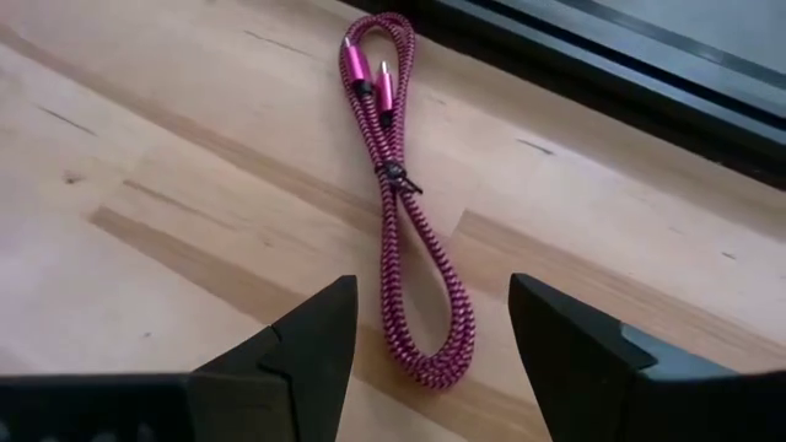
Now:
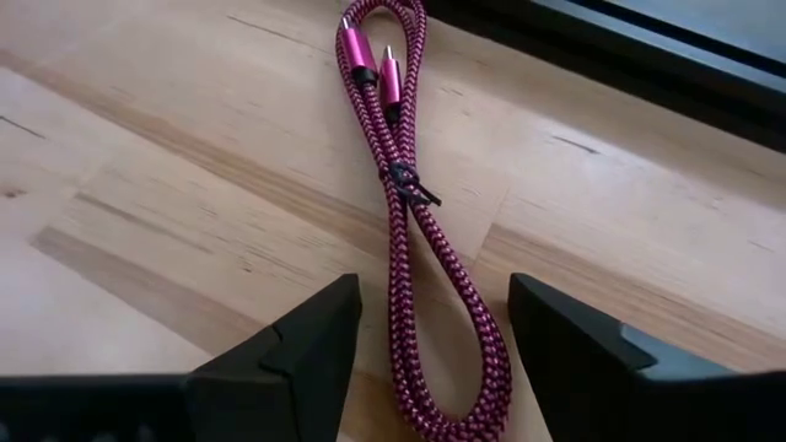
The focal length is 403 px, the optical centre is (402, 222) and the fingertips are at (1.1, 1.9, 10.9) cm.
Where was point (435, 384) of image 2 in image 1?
[420, 332]
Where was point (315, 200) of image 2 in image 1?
[319, 189]
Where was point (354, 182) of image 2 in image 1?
[351, 174]
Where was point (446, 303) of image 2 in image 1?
[425, 269]
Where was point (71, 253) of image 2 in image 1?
[123, 229]
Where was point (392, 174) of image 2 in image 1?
[385, 169]
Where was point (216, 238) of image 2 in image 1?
[240, 218]
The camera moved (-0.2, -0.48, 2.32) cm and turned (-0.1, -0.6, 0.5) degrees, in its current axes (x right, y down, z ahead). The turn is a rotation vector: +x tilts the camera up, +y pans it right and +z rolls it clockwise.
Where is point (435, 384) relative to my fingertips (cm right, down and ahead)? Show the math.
In image 1: (420, 332)
Lens distortion: small
Corrected for the turn = (420, 332) rotated by (0.1, 0.6, -0.5) degrees = (425, 331)
Parallax in y = 331 − 384 = -53 px
Pixels from centre = 331 − 222 = 109 px
Depth = (focal length × move down − pixels from centre × move ahead) / parallax = (403 × (-0.48) − 109 × 2.32) / (-53) = (-193.44 − 252.88) / (-53) = -446.32 / (-53) = 8.4 cm
Right of the camera = (x − centre x) × depth / focal length = (435 − 402) × 8.4 / 403 = 0.7 cm
Down from the camera = (y − centre y) × depth / focal length = (384 − 222) × 8.4 / 403 = 3.4 cm
From the fingertips = (right, down, depth) − fingertips = (0.7, 3.4, 8.4) − (1.1, 1.9, 10.9) = (-0.4, 1.5, -2.5) cm
Would the fingertips close on that exact spot? maybe
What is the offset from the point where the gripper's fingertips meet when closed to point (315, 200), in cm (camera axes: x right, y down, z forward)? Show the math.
In image 1: (319, 189)
Lens distortion: small
Corrected for the turn = (319, 189) rotated by (0.1, 0.6, -0.5) degrees = (323, 189)
Parallax in y = 189 − 200 = -11 px
Pixels from centre = 189 − 222 = -33 px
Depth = (focal length × move down − pixels from centre × move ahead) / parallax = (403 × (-0.48) − (-33) × 2.32) / (-11) = (-193.44 − (-76.56)) / (-11) = -116.88 / (-11) = 10.6 cm
Right of the camera = (x − centre x) × depth / focal length = (315 − 402) × 10.6 / 403 = -2.3 cm
Down from the camera = (y − centre y) × depth / focal length = (200 − 222) × 10.6 / 403 = -0.6 cm
From the fingertips = (right, down, depth) − fingertips = (-2.3, -0.6, 10.6) − (1.1, 1.9, 10.9) = (-3.4, -2.5, -0.3) cm
Would the fingertips close on that exact spot? no
